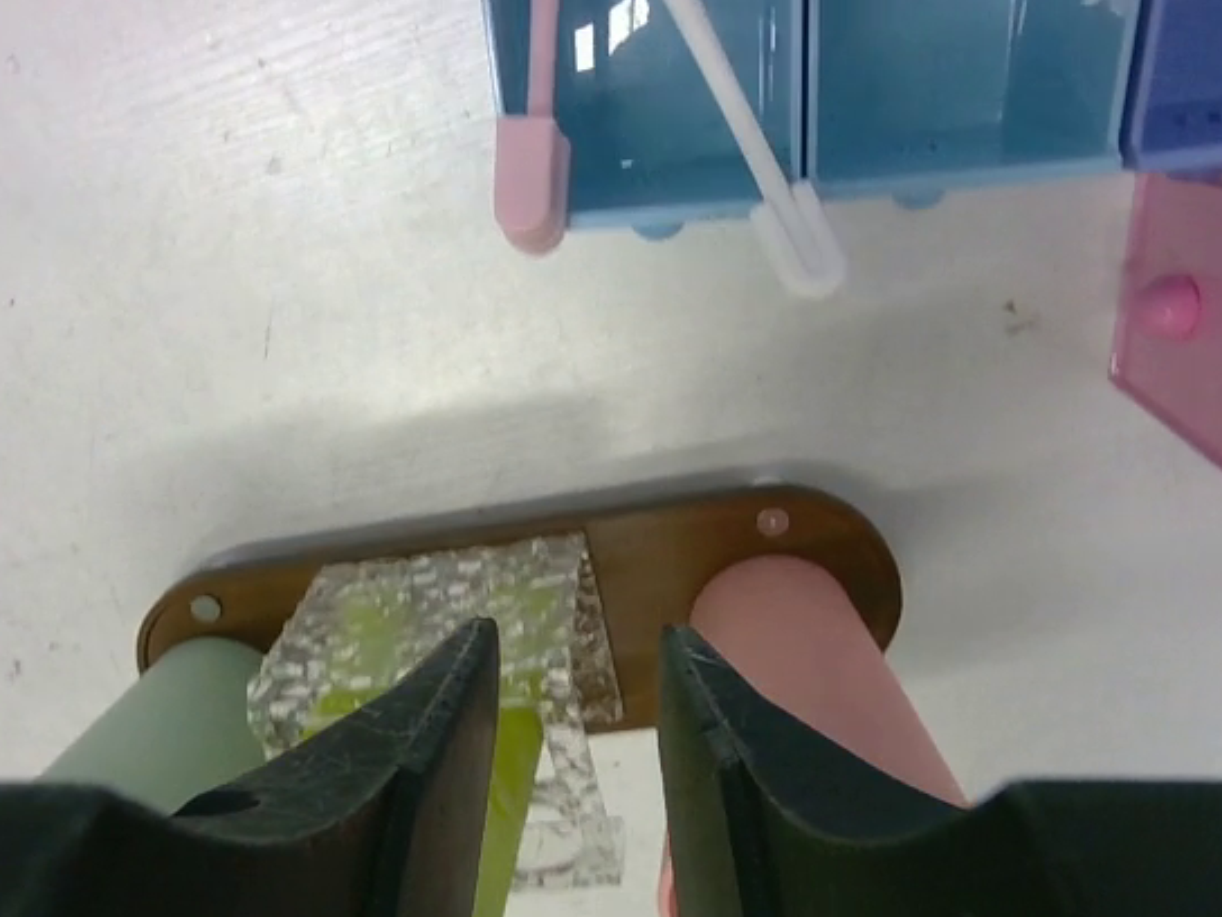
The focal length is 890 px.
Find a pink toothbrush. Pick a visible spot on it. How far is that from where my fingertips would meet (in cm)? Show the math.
Where the fingertips would meet: pixel (573, 641), depth ~ 14.9 cm
Pink toothbrush: pixel (533, 151), depth ~ 20.3 cm
Ahead = object depth - fingertip depth = 20.3 - 14.9 = 5.4 cm
Right of the fingertips ~ -1.0 cm
Down from the fingertips ~ -10.6 cm
Total distance = sqrt(ahead**2 + right**2 + down**2) = sqrt(5.4**2 + (-1.0)**2 + (-10.6)**2) = 11.9 cm
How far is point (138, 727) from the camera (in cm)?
30.0
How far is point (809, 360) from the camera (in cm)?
31.6
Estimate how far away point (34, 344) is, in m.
0.327
